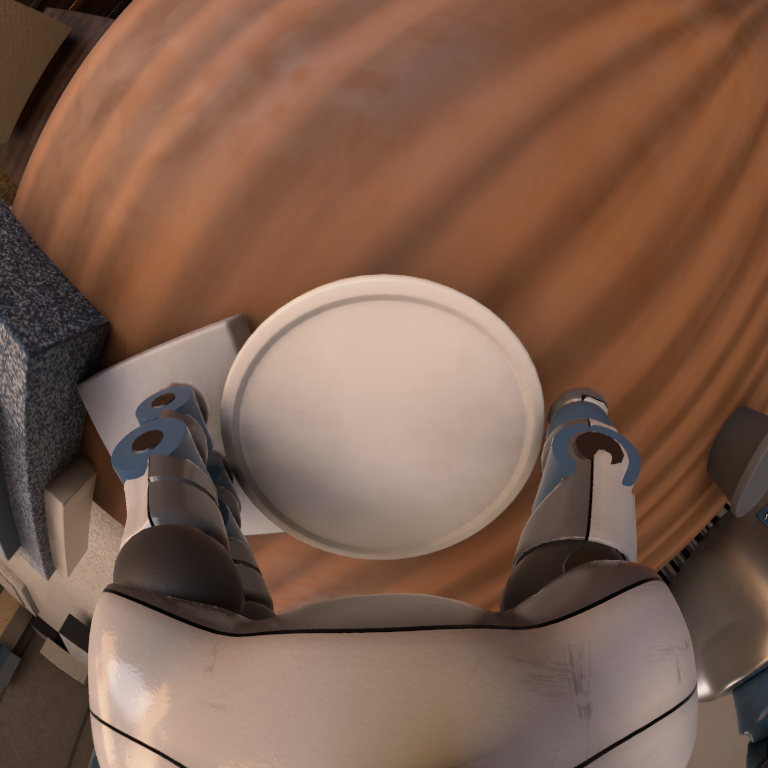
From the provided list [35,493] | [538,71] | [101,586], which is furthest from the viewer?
[101,586]

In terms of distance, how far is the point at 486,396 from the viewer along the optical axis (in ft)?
0.333

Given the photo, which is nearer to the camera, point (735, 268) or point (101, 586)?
point (735, 268)

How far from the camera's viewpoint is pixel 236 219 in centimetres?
12.1

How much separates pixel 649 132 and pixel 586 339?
0.130m

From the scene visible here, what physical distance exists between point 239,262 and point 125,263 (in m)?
0.069

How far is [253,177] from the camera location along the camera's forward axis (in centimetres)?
11.4

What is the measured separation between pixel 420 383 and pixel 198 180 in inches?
5.21

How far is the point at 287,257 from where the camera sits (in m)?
0.128

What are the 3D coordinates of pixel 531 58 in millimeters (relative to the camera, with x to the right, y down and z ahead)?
(70, -155, 89)

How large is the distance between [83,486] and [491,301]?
28.3cm

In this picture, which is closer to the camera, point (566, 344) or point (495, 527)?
point (566, 344)

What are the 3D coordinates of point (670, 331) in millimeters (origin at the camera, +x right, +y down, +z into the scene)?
(171, -31, 142)

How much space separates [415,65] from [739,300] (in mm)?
261

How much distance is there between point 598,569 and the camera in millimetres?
37

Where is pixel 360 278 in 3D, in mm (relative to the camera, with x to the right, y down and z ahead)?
(-6, -29, 86)

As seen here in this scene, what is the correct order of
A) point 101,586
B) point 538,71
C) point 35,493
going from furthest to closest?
point 101,586
point 35,493
point 538,71

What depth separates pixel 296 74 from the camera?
9.5 centimetres

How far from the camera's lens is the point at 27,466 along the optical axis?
10.1 cm

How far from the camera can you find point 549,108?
0.101 m

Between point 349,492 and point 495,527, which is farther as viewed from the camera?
point 495,527

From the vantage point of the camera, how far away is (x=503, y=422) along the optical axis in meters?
0.105

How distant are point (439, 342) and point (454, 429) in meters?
0.030
